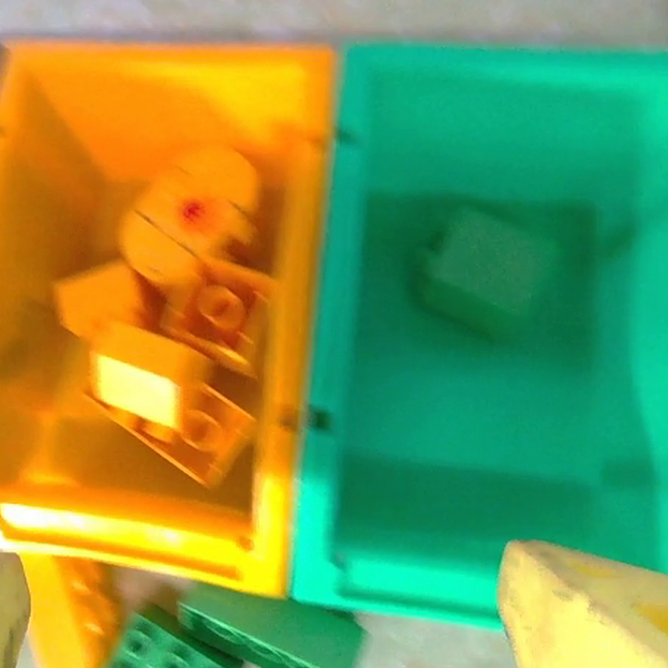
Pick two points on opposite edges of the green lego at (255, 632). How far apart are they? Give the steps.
True size ≈ 6.3 cm
Opposite edges: (179, 610), (353, 661)
Apparent size = √((353 - 179)² + (661 - 610)²) = 181 px
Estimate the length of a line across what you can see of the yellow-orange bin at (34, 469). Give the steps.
True size ≈ 18.1 cm
Opposite edges: (86, 556), (135, 45)
Apparent size = √((135 - 86)² + (556 - 45)²) = 513 px
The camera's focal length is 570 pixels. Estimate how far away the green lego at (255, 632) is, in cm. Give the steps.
Distance from the camera = focal length · true size / apparent size = 570 · 6.3 / 181 = 19.8 cm
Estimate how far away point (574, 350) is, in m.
0.227
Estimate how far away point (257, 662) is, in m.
0.214
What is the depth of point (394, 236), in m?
0.246
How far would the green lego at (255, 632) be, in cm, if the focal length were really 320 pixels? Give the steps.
Distance from the camera = focal length · true size / apparent size = 320 · 6.3 / 181 = 11.1 cm
